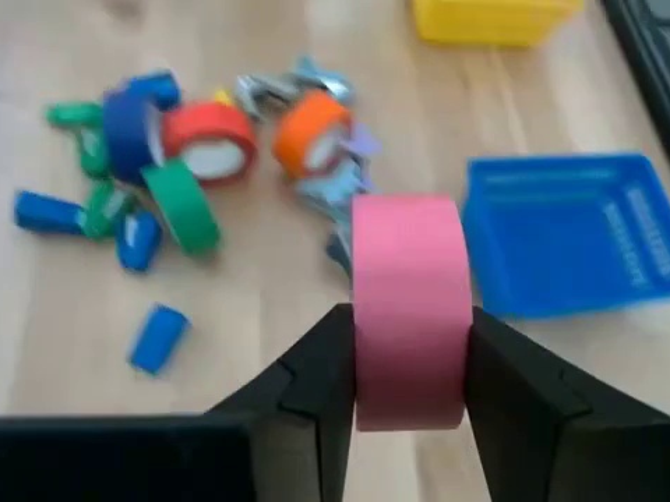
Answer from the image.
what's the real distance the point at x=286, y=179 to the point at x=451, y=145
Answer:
The real-world distance between the point at x=286, y=179 and the point at x=451, y=145 is approximately 5.7 in.
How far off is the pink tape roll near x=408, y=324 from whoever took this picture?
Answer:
Along the camera's viewing axis, the pink tape roll near x=408, y=324 is 3.6 in out.
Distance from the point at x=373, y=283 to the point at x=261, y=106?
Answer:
The estimated distance from the point at x=373, y=283 to the point at x=261, y=106 is 12.4 in.
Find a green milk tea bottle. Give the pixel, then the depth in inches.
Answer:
There isn't a green milk tea bottle in this view.
